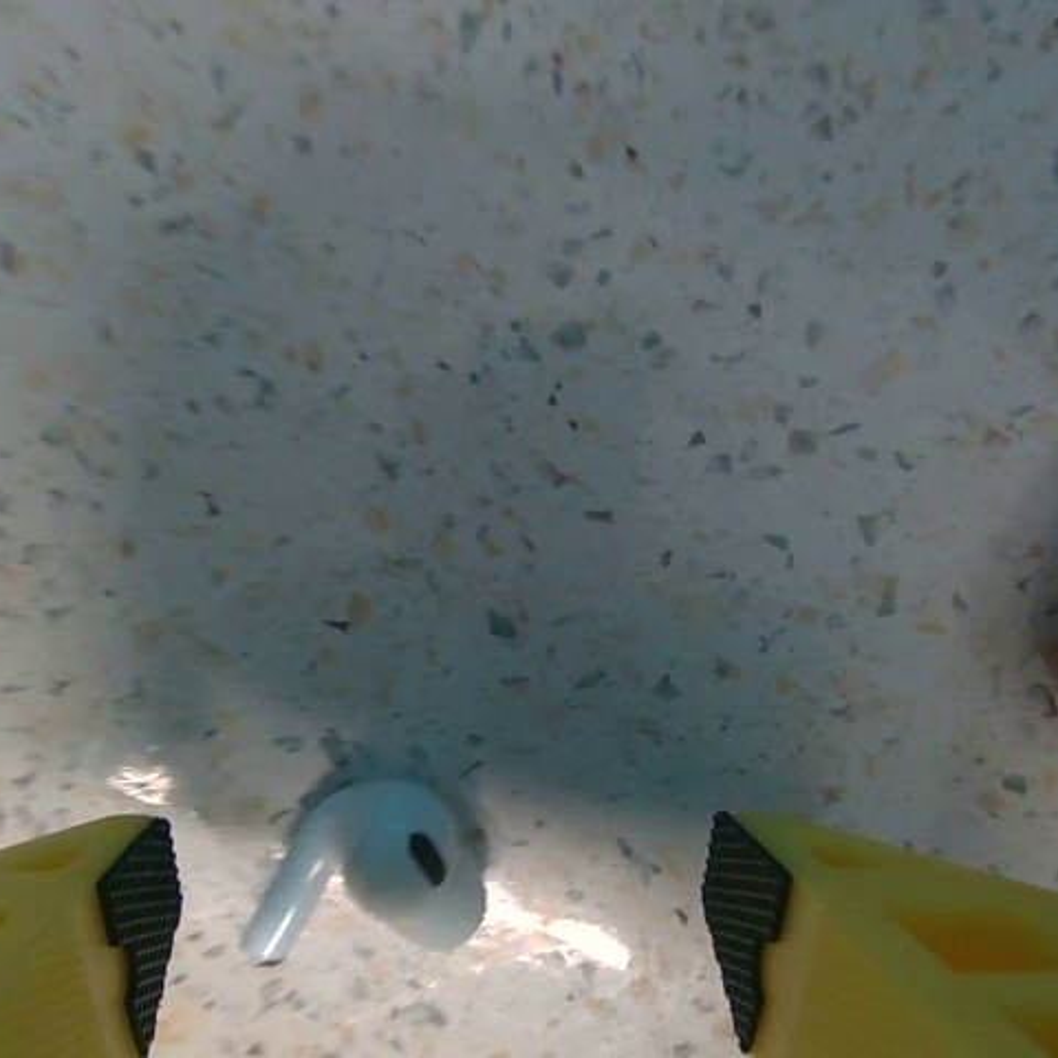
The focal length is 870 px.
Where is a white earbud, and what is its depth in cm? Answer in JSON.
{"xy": [386, 832], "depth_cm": 9.5}
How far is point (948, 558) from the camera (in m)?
0.098
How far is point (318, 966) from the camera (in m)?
0.114
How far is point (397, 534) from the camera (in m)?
0.105
